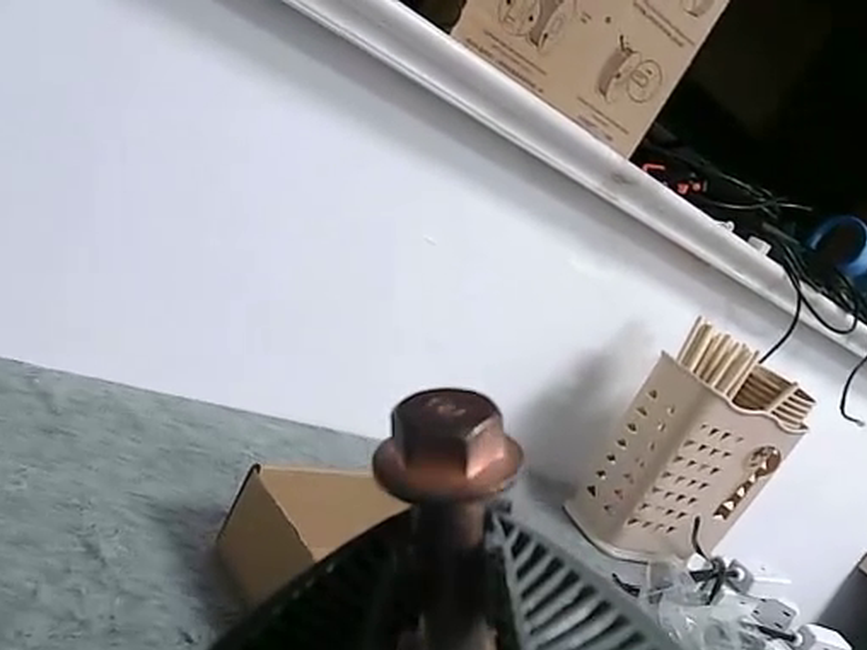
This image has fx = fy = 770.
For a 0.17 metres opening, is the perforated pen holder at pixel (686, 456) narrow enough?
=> yep
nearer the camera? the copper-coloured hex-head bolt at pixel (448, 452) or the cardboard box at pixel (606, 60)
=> the copper-coloured hex-head bolt
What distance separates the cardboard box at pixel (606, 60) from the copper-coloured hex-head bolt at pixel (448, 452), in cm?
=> ~52.9 centimetres
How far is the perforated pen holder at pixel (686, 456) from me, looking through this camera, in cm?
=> ~60.7 centimetres
